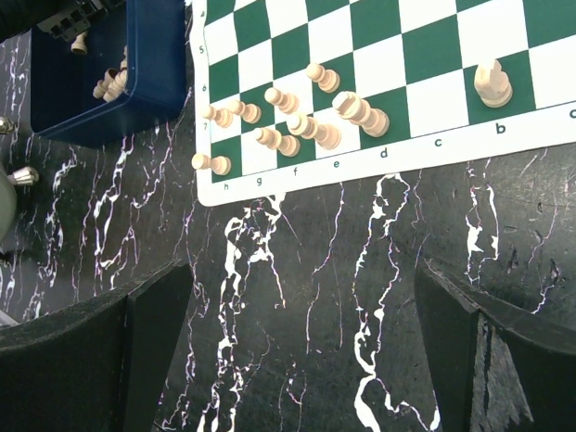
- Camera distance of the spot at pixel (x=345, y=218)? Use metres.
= 0.286
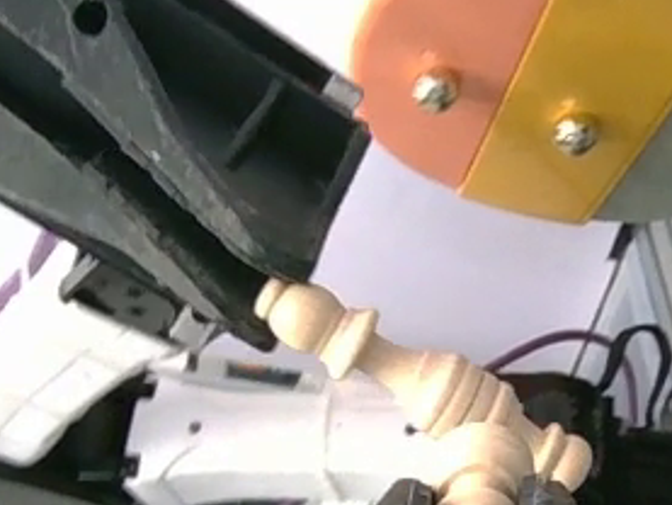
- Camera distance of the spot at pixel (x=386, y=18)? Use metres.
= 0.507
